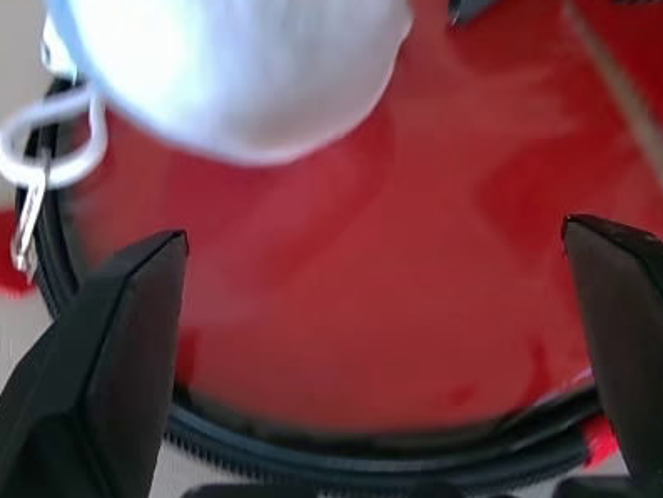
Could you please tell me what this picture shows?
It shows a close-up of a glossy red surface with a curved black zipper around its edge, a rounded white object above it, and dark gripper fingers on both sides.
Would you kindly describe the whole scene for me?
A shiny red surface fills most of the view, bordered on the left and along the bottom by a curved black zipper. A blurry, rounded white object is at the top, and a white loop with a small pull hangs at the left. Two dark gripper fingers reach in from the left and right sides.
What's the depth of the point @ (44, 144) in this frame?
18 centimeters
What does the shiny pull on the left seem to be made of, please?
Silver-coloured metal.
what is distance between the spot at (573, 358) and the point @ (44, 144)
15 centimeters
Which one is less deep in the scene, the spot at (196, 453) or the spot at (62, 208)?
the spot at (196, 453)
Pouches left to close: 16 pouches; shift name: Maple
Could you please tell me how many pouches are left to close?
There are 16 pouches left to close.
